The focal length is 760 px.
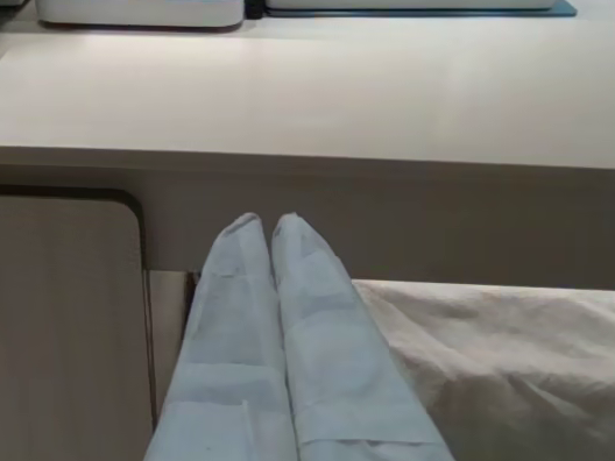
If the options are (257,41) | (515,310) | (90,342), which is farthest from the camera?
(515,310)

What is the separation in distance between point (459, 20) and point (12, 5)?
0.41 meters

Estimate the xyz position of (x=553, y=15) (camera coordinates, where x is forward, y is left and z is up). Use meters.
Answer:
(0.756, -0.225, 0.198)

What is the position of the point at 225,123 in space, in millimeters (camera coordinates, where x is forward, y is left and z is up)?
(524, 58, 73)

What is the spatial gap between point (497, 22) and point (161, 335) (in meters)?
0.42

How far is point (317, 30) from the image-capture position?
0.68m

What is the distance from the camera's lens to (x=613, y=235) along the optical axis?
53.3cm

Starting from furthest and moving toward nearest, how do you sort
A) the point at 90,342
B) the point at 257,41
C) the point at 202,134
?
the point at 257,41, the point at 90,342, the point at 202,134

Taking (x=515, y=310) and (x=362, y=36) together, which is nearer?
(x=362, y=36)

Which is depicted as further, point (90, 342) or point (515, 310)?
point (515, 310)

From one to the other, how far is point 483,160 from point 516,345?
1.235 ft

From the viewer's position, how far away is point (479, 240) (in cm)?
53.3

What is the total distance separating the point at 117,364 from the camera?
583 mm

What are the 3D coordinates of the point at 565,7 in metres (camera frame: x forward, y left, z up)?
(0.772, -0.240, 0.209)

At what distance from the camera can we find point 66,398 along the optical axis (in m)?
0.60

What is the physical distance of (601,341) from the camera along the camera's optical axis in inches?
32.90

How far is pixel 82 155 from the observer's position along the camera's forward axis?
48.2 cm

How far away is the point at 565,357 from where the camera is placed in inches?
32.26

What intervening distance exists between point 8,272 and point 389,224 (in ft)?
0.89

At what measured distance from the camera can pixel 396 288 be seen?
834mm

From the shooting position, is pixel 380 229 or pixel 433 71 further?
pixel 433 71

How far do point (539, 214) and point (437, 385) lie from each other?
0.32 meters

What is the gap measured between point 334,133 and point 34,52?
10.64 inches
